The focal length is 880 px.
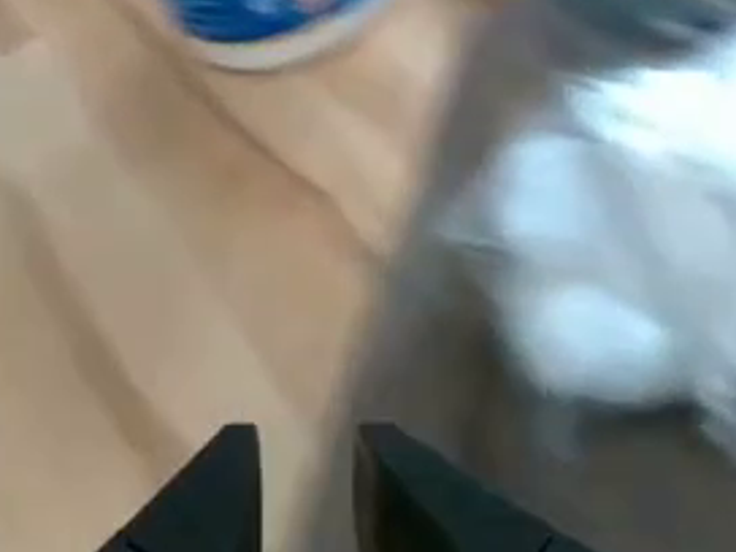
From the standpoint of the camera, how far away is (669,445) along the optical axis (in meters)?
0.26

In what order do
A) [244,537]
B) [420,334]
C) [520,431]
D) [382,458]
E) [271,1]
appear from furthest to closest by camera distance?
1. [271,1]
2. [420,334]
3. [520,431]
4. [382,458]
5. [244,537]

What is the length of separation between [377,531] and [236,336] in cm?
22.4

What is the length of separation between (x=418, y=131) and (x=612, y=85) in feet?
0.39

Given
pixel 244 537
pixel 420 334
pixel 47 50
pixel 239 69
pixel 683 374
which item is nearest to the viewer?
pixel 244 537

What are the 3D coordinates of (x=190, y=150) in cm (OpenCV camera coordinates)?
(-7.7, -5.5, 38.0)

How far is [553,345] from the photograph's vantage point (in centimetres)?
24.7

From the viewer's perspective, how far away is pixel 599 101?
0.25 metres

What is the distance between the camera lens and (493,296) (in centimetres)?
25.4

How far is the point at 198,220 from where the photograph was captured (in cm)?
35.2

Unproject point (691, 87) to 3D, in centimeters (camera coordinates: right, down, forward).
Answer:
(8.1, -4.8, 24.1)

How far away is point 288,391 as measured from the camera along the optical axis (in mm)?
296

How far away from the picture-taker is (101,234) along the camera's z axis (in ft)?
1.18

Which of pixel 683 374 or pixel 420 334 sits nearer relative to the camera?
pixel 683 374

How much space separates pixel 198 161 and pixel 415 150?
9.2 centimetres

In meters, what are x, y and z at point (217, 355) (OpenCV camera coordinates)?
(-0.054, 0.028, 0.310)

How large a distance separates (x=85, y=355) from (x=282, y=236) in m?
0.09

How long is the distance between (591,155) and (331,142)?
0.473 feet

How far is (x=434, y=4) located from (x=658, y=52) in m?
0.17

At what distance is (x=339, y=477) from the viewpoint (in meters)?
0.27

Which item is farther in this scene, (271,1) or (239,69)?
(239,69)

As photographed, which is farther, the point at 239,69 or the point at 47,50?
the point at 47,50

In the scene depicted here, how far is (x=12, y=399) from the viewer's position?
0.32 meters
